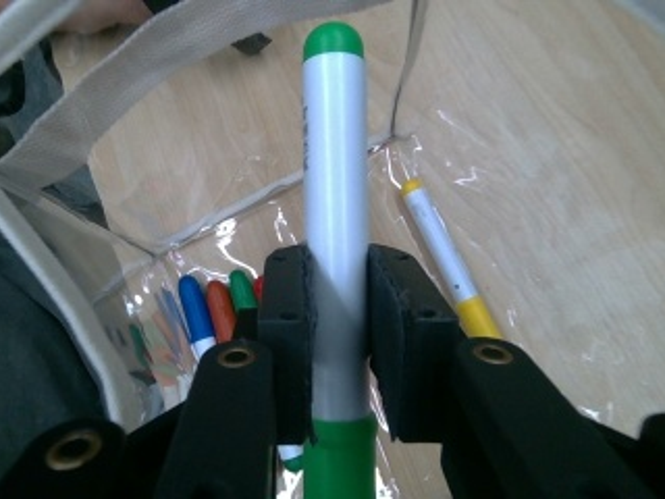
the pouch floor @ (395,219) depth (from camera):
32.1 centimetres
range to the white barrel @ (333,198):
11.7 centimetres
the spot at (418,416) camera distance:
8.1 centimetres
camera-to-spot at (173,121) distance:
34.3 centimetres
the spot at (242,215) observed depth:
32.5 centimetres
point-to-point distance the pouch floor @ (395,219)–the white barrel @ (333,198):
20.9 centimetres
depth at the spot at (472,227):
31.8 centimetres
